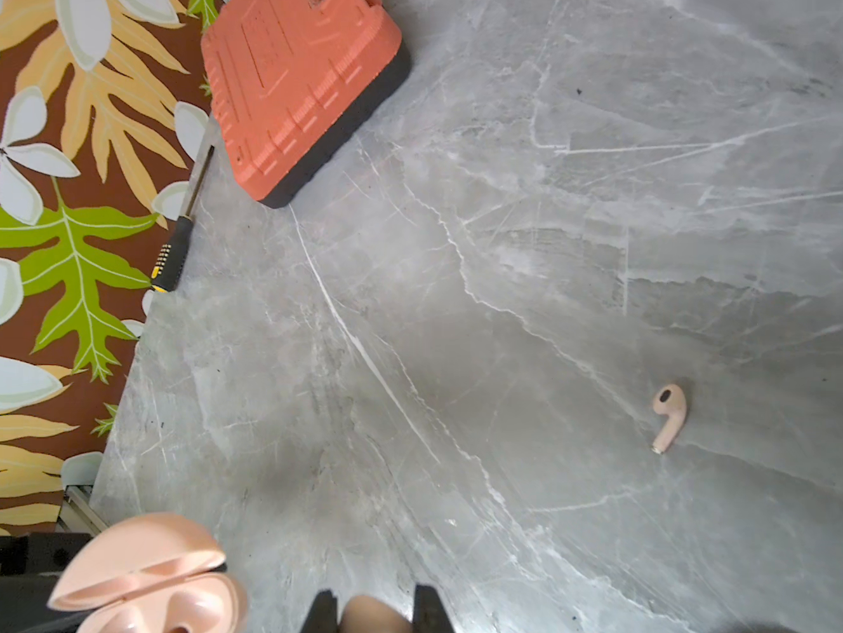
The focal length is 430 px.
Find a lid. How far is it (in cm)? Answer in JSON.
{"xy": [150, 550], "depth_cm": 12.3}
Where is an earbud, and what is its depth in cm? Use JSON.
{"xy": [671, 399], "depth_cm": 21.7}
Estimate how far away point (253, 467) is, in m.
0.392
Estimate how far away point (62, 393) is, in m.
0.574
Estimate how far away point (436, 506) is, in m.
0.283
